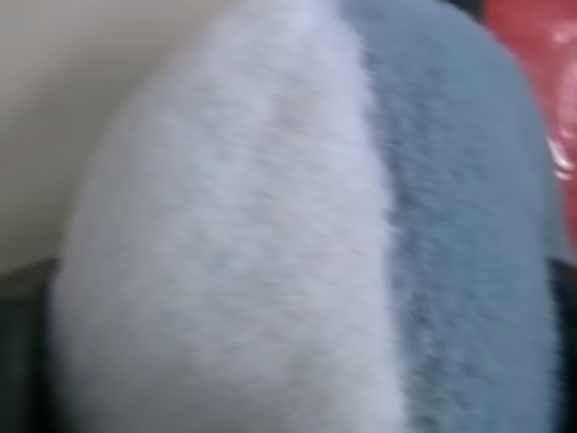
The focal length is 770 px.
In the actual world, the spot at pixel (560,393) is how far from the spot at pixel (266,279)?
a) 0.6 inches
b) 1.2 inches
b

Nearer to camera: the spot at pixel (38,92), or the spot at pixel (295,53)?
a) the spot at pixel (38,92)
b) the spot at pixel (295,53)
b

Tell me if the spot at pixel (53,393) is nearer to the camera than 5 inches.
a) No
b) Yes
b

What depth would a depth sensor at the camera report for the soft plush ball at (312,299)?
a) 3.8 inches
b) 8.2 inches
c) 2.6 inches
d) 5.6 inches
c

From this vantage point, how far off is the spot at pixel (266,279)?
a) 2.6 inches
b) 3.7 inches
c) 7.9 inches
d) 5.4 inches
a

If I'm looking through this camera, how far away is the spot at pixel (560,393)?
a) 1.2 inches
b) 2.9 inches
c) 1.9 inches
b

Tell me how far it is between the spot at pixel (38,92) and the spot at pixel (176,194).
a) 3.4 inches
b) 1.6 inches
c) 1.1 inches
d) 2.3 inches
d

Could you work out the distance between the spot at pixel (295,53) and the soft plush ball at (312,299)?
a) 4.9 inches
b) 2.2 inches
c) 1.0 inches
c

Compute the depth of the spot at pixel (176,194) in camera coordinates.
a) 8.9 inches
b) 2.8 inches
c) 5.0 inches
b

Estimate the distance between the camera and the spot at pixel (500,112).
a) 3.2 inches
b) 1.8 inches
a

